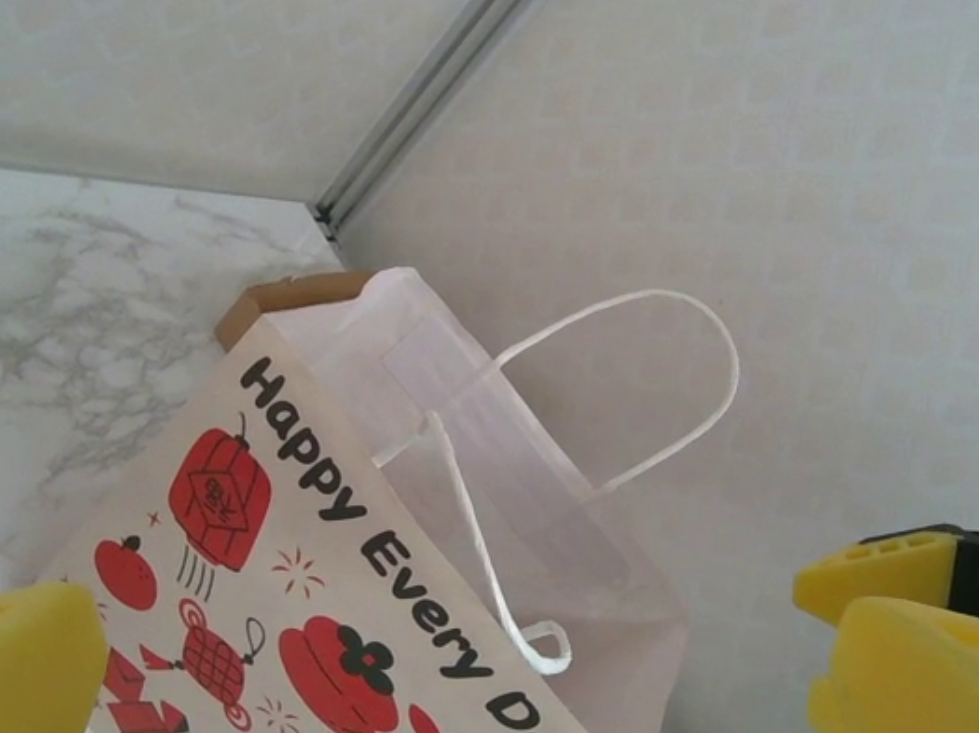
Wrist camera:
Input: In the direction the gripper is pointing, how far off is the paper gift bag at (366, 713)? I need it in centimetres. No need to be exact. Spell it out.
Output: twelve centimetres
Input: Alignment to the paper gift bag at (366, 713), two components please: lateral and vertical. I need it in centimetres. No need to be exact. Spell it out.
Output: four centimetres to the left, seventeen centimetres down
